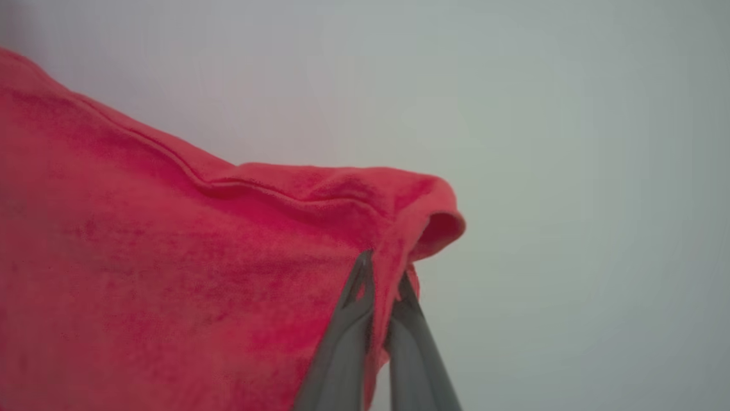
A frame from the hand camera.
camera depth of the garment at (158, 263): 15.9 cm
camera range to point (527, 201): 15.9 cm
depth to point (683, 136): 13.2 cm
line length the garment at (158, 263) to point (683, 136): 25.4 cm
